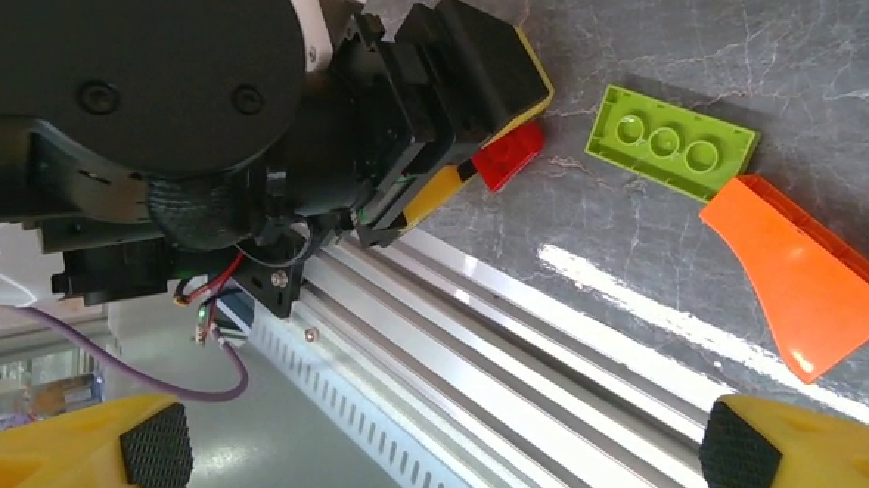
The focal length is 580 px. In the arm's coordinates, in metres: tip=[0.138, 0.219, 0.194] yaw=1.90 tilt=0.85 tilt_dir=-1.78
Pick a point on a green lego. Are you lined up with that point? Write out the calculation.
Green lego: pixel (677, 148)
Where the gripper would land if lowered vertically: (743, 285)
Error right in the image ≈ -0.032 m
Error up in the image ≈ 0.049 m
Image right, in the arm's axes = (cos(yaw), sin(yaw)) = (cos(1.90), sin(1.90)) = (-0.323, 0.946)
Image up, in the arm's axes = (-sin(yaw), cos(yaw)) = (-0.946, -0.323)
Move = error right × image right + error up × image up = -0.032 × (-0.323, 0.946) + 0.049 × (-0.946, -0.323) = (-0.036, -0.046) m
Target = tip + move = (0.138, 0.219) + (-0.036, -0.046) = (0.102, 0.173) m
Distance to move = √((-0.036)² + (-0.046)²) = 0.058 m
Lined up (within 0.02 m)? 0.058 ≥ 0.02, so no
